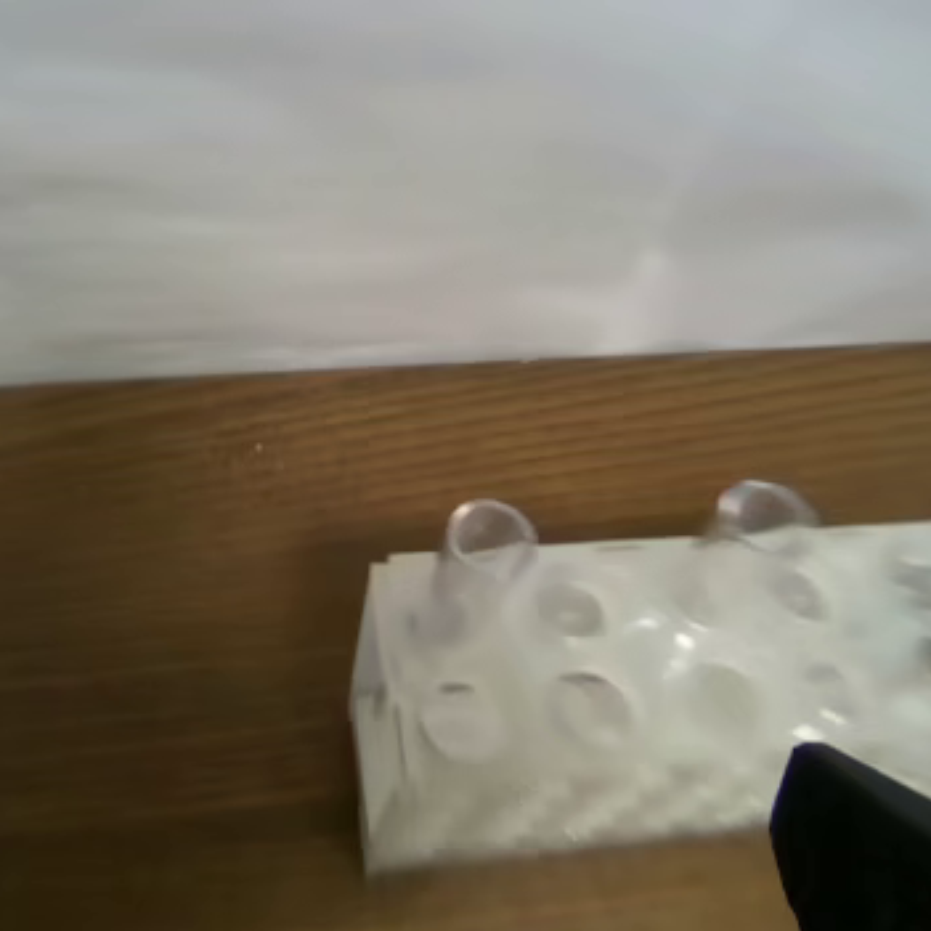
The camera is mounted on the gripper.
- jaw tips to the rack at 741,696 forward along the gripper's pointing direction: 0.09 meters
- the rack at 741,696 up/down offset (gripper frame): 0.06 meters down
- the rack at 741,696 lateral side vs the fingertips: Right
